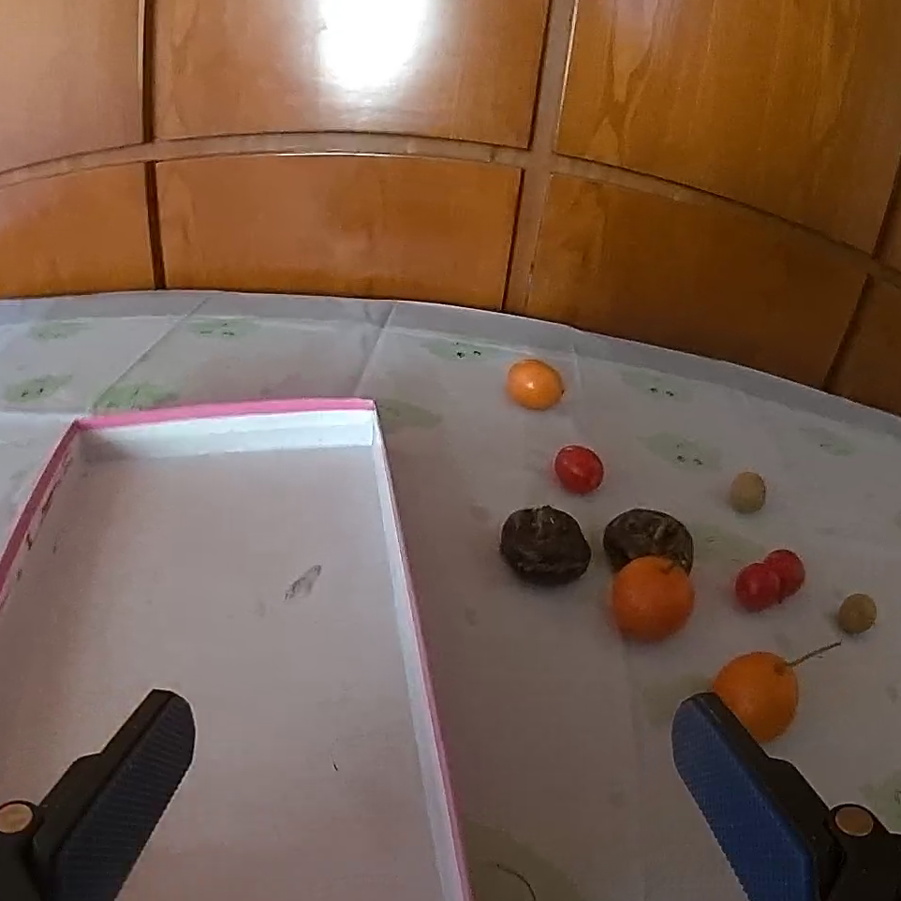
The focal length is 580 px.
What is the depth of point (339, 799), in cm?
18.6
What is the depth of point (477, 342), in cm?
46.9
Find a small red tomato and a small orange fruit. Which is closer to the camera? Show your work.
Small red tomato: pixel (579, 469), depth ≈ 32.6 cm
Small orange fruit: pixel (652, 592), depth ≈ 24.3 cm
Comparison: 24.3 < 32.6
Closer to the camera: small orange fruit
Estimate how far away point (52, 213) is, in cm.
47.8
